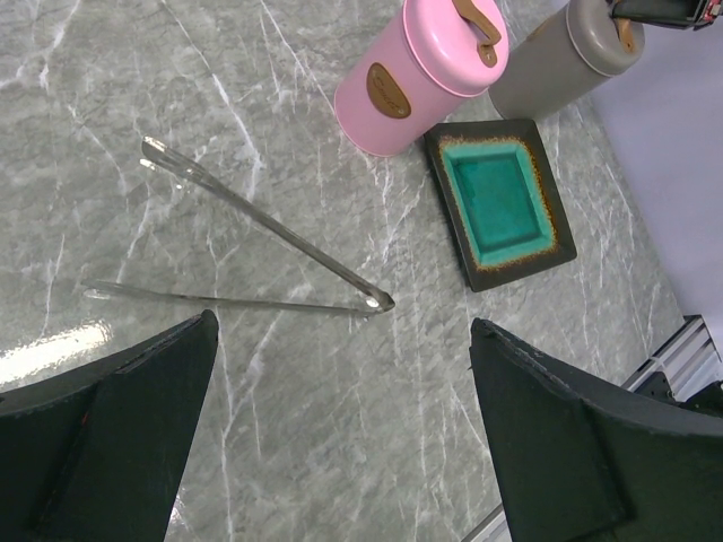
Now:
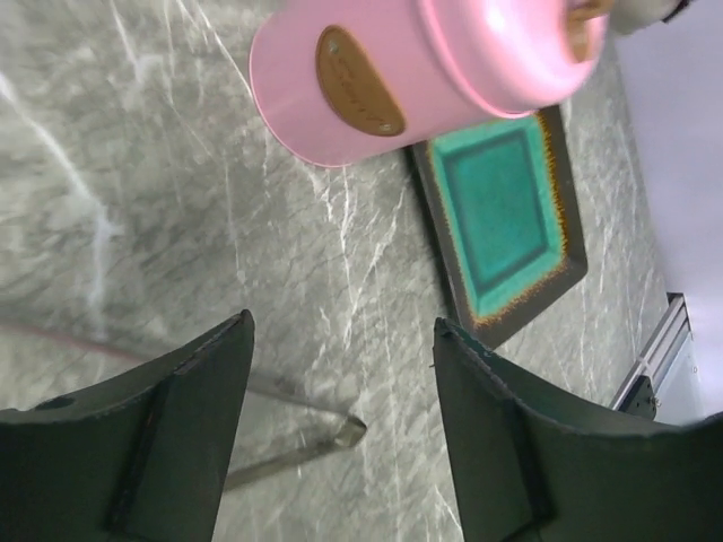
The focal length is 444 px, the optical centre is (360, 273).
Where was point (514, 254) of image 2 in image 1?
[510, 232]
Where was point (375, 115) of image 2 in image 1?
[395, 104]
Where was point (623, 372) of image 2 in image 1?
[634, 361]
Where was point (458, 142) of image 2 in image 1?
[461, 152]
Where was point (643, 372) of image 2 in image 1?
[658, 369]
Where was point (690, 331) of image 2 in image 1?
[716, 350]
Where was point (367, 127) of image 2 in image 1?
[393, 113]
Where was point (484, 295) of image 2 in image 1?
[485, 253]
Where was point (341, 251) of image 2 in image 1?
[382, 203]
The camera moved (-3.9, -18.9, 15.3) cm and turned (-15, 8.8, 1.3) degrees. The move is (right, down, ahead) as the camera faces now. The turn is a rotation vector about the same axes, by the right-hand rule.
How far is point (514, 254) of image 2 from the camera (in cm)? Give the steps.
In image 1: (510, 232)
Lens distortion: small
Without the rotation = (510, 232) rotated by (15, -8.8, -1.3) degrees = (441, 110)
Shift in y = 110 - 254 = -144 px
Pixels from centre = 110 - 273 = -163 px
Depth = (focal length × move down - pixels from centre × move ahead) / shift = (444 × (-18.9) - (-163) × 15.3) / (-144) = (-8391.6 - (-2493.9)) / (-144) = -5897.7 / (-144) = 41.0 cm
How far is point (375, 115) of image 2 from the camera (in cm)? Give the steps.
In image 1: (395, 104)
Lens distortion: small
Without the rotation = (395, 104) rotated by (15, -8.8, -1.3) degrees = (320, -48)
Shift in y = -48 - 115 = -163 px
Pixels from centre = -48 - 273 = -321 px
Depth = (focal length × move down - pixels from centre × move ahead) / shift = (444 × (-18.9) - (-321) × 15.3) / (-163) = (-8391.6 - (-4911.3)) / (-163) = -3480.3 / (-163) = 21.4 cm
